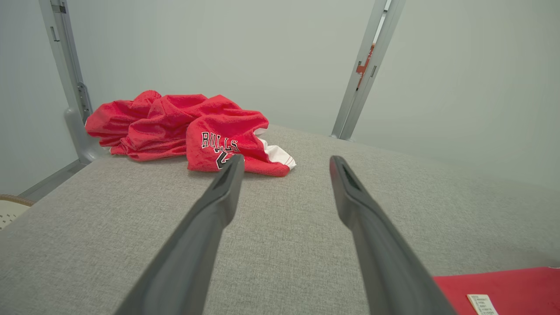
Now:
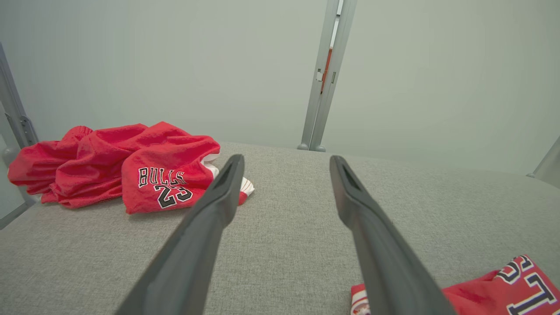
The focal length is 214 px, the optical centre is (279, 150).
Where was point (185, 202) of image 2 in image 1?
hidden
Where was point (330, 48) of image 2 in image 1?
[373, 44]
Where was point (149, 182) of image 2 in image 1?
[209, 145]
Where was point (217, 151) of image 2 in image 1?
[265, 126]
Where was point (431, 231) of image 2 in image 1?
[462, 225]
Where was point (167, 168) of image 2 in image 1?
[223, 135]
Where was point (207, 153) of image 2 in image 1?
[257, 127]
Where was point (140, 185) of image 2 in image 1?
[202, 146]
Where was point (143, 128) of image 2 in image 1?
[204, 99]
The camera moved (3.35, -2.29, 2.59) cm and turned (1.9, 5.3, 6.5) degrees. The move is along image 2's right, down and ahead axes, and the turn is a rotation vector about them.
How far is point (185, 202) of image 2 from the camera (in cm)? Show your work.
In image 1: hidden, so can't triangulate
Depth ≈ 24.8 cm
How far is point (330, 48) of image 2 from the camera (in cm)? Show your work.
In image 1: (373, 44)
Lens distortion: small
Without the rotation = (373, 44) rotated by (-1.9, -5.3, -6.5) degrees = (338, 48)
Parallax in x = 338 − 330 = 8 px, too small to triangulate
Depth ≈ 64.6 cm
